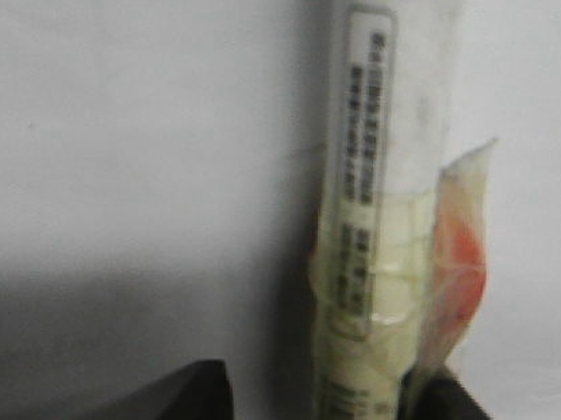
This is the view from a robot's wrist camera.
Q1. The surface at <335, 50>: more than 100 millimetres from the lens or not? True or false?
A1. false

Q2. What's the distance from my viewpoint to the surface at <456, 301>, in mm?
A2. roughly 97 millimetres

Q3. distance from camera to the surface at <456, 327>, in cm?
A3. roughly 10.1 centimetres

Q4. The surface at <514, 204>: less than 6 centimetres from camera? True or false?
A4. false

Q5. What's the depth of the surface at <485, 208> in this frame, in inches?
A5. roughly 4.3 inches

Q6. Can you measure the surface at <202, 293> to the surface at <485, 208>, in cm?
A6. roughly 5.0 centimetres

